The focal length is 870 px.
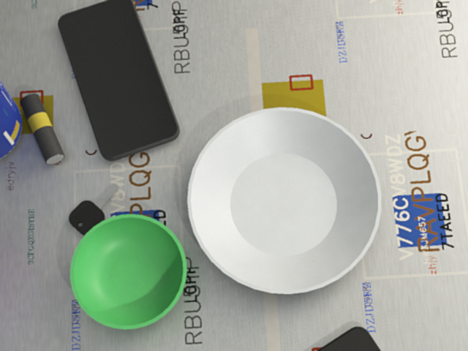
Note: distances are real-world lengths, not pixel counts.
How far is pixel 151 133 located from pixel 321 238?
0.179 meters

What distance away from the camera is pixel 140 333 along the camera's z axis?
2.438ft

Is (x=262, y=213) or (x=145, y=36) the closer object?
(x=262, y=213)

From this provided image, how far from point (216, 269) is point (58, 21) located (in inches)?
11.08

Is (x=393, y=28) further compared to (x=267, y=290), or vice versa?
(x=393, y=28)

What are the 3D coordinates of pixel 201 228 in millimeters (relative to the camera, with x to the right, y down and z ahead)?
(-28, 46, 749)

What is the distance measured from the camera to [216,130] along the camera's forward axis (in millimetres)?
798

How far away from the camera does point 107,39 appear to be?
0.819m

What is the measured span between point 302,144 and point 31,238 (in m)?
0.255

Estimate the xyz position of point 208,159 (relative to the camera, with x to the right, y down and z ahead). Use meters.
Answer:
(-0.023, -0.014, 0.768)

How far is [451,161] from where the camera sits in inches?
30.94

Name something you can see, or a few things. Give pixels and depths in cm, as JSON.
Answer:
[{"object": "plate", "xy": [284, 200], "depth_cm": 77.3}, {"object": "key", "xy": [91, 212], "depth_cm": 77.3}]

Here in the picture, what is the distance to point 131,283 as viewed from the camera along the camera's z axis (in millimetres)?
752

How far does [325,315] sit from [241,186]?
0.135 meters

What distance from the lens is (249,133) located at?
30.70 inches

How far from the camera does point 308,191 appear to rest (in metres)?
0.775

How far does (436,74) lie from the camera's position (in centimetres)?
81.2
